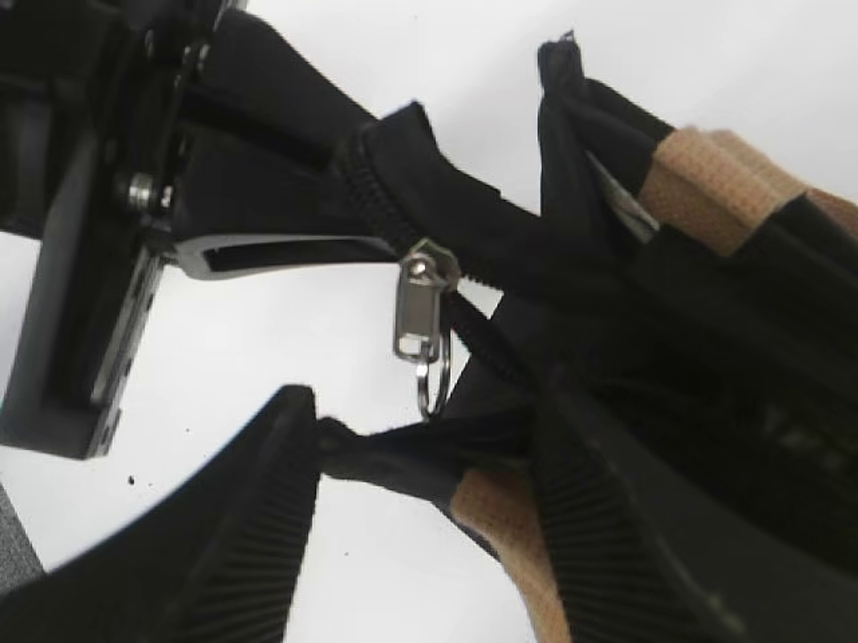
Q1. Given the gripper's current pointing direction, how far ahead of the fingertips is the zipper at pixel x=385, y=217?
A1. About 2.7 cm.

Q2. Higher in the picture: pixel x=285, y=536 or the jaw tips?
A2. The jaw tips.

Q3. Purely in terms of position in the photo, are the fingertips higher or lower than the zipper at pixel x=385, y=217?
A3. Lower.

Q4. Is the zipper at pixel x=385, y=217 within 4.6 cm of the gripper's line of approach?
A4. Yep.

